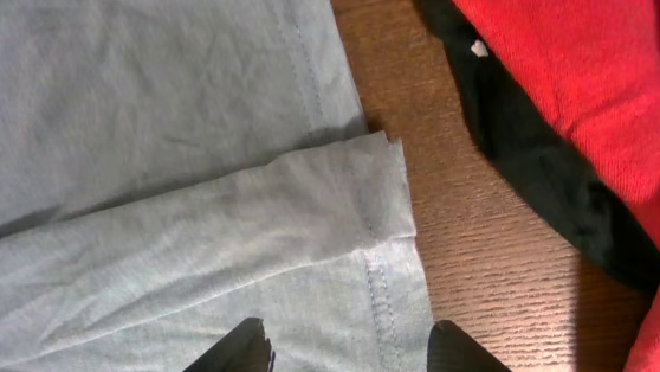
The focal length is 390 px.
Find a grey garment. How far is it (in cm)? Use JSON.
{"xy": [111, 289], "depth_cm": 15.9}
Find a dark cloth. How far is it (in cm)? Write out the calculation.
Location: (548, 173)
Opposite edges: (497, 170), (549, 125)
Span in pixels = √((549 - 497)² + (170 - 125)²) = 69 px
Physical span ≈ 2.2 cm
Depth = focal length · physical span / span in pixels = 390 · 2.2 / 69 = 12.4 cm
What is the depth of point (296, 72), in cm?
14.3
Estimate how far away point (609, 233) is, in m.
0.13
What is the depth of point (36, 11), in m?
0.15
